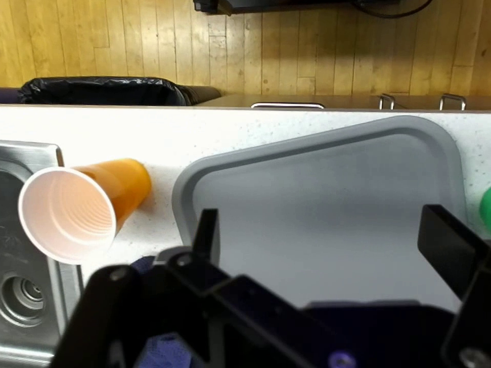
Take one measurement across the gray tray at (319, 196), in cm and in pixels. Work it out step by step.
Actual span ≈ 30.8 cm
Edges: (173, 207), (465, 213)
Apparent span = √((465 − 173)² + (213 − 207)²) = 292 px
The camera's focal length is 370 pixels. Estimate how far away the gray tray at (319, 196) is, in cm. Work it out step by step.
Distance = focal length × actual span / apparent span = 370 × 30.8 / 292 = 39.0 cm
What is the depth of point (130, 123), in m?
0.425
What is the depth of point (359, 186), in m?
0.399
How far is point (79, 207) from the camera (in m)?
0.400
